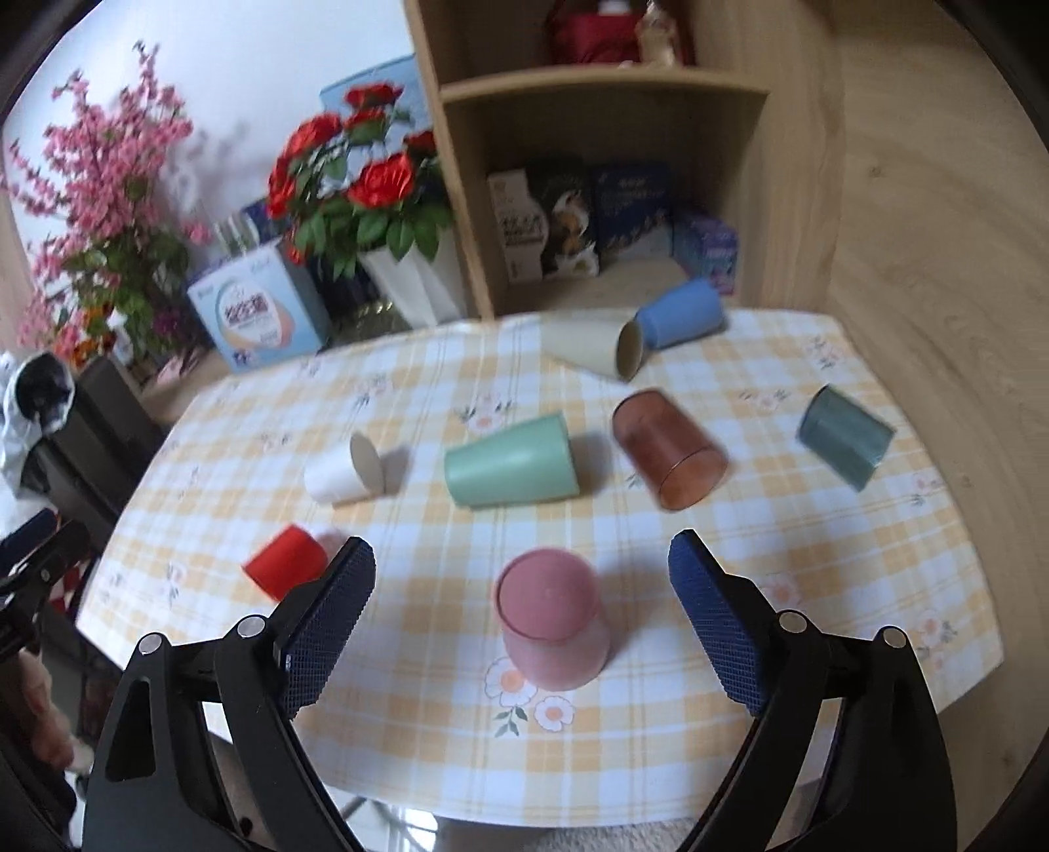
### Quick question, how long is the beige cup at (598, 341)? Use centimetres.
approximately 13 centimetres

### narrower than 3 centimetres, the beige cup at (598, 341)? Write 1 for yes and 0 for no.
0

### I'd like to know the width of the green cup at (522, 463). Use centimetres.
approximately 6 centimetres

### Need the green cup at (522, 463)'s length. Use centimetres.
approximately 11 centimetres

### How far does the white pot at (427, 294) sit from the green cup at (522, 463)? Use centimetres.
approximately 36 centimetres

